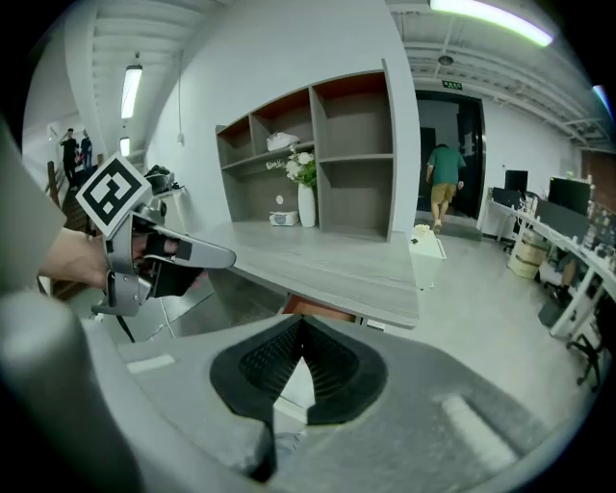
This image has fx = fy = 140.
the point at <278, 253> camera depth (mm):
446
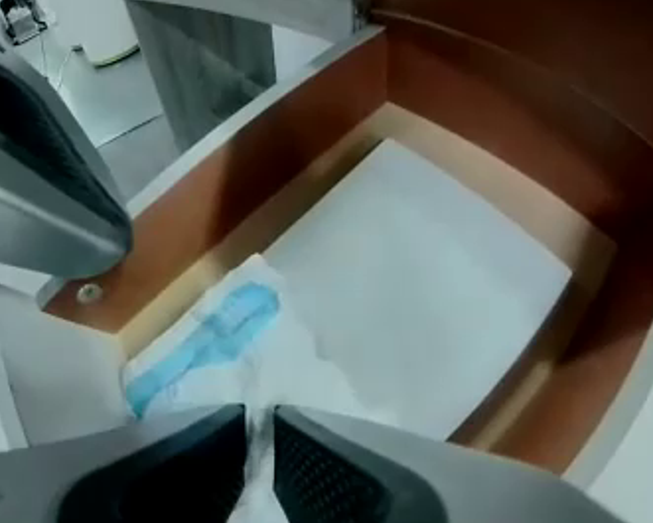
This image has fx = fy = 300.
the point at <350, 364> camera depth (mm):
120
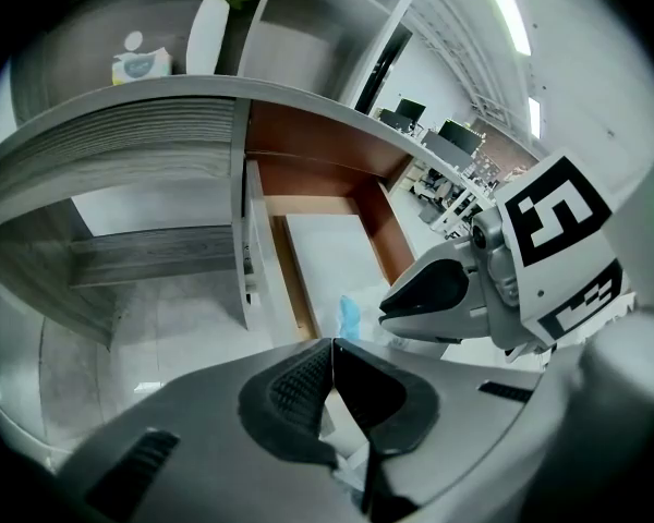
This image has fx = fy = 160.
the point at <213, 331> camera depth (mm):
503
